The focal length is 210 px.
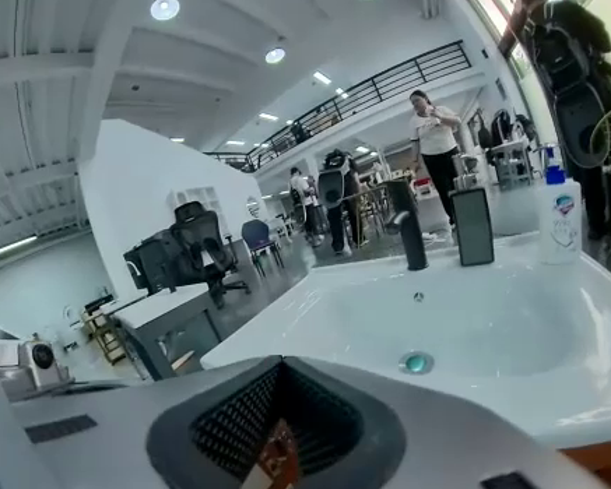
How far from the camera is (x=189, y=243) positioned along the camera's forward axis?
1985mm

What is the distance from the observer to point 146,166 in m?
3.05

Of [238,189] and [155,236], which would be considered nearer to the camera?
[155,236]

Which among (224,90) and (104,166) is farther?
(224,90)

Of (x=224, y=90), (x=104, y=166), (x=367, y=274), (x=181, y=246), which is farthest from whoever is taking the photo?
(x=224, y=90)

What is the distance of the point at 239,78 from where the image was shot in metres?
5.77

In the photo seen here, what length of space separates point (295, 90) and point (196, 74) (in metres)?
3.32

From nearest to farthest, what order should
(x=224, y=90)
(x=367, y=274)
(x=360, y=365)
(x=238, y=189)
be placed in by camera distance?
(x=360, y=365), (x=367, y=274), (x=238, y=189), (x=224, y=90)

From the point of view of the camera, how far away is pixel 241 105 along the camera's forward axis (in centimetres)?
654.4

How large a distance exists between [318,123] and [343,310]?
706.0 centimetres

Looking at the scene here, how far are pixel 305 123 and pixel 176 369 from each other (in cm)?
724.8

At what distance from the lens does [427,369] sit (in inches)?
11.23

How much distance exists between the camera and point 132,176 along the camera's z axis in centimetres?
278.0

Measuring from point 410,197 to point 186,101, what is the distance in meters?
7.99

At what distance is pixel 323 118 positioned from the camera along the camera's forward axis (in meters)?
5.91

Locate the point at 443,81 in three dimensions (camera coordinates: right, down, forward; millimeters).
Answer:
(3306, -3819, 3879)

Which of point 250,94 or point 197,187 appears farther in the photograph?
point 250,94

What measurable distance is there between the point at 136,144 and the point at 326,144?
15.674 feet

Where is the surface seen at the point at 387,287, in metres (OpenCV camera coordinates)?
(0.164, 0.083, 0.403)

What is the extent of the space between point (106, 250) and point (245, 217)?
313.4cm

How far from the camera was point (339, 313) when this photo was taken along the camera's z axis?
43.5 cm

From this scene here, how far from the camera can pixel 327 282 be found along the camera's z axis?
0.50 metres

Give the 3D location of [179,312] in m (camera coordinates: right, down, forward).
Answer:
(-0.562, 0.304, 0.826)
